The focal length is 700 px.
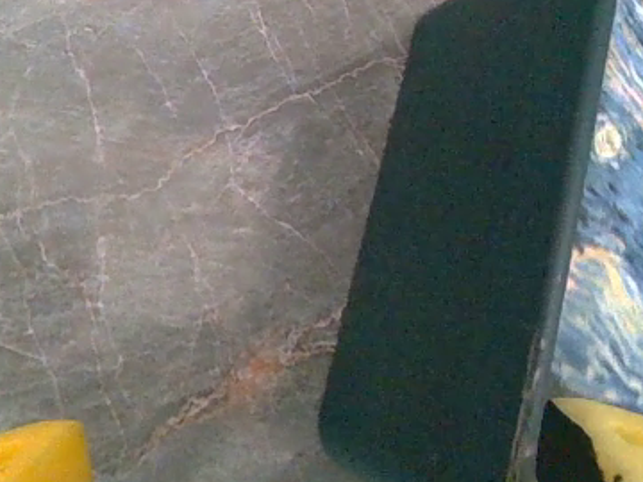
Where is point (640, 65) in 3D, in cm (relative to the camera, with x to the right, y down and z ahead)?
(5.3, -2.9, 11.6)

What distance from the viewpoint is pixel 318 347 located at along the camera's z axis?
17.2cm

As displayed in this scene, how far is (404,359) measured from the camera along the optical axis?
13.9cm

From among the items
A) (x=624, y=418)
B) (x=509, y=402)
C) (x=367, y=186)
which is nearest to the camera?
(x=624, y=418)

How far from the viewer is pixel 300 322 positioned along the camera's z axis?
6.72 inches

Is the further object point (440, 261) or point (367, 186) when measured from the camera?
point (367, 186)

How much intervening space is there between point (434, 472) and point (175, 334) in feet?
0.218

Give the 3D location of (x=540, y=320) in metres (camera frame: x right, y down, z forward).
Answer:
(0.032, 0.012, 0.106)

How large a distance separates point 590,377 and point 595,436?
29 millimetres

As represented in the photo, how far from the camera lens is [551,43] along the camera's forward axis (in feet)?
0.405

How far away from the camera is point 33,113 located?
0.484ft

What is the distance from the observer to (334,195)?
0.575 feet

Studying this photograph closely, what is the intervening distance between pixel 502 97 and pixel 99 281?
9.2 cm

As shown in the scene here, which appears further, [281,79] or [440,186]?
[281,79]

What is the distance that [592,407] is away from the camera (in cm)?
8.9

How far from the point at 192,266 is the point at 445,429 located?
0.227 feet

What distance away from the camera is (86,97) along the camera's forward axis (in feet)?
0.498

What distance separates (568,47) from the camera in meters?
0.118

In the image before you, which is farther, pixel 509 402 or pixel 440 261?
pixel 440 261

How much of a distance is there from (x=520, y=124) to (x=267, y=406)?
8.7 centimetres

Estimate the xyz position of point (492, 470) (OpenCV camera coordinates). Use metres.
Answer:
(0.025, 0.033, 0.106)

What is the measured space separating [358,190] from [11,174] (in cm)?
8.1

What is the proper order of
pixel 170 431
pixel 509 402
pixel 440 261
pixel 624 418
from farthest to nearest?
pixel 170 431, pixel 440 261, pixel 509 402, pixel 624 418
